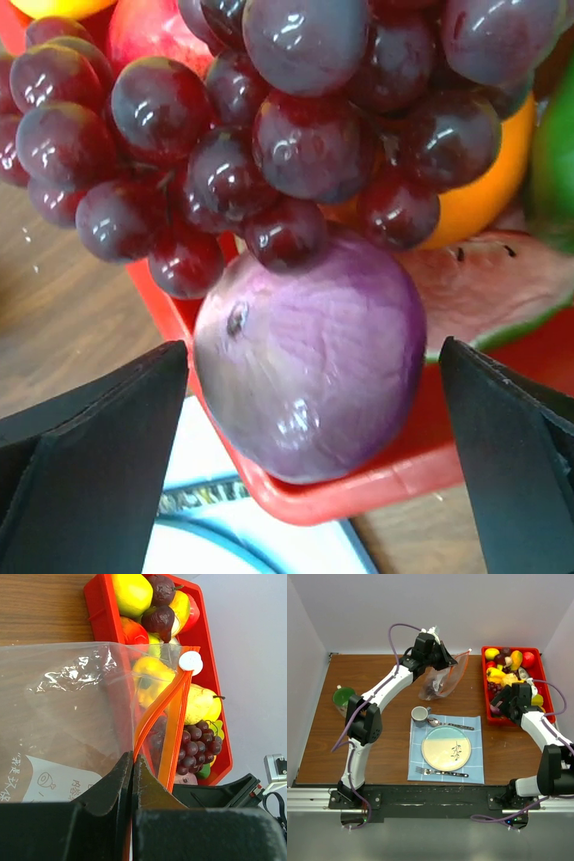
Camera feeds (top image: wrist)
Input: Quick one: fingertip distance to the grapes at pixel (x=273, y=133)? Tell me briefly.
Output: The straight-line distance between the gripper tips and the grapes at pixel (x=273, y=133) is 81 millimetres.
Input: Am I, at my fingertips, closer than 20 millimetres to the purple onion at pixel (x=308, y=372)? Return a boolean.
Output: False
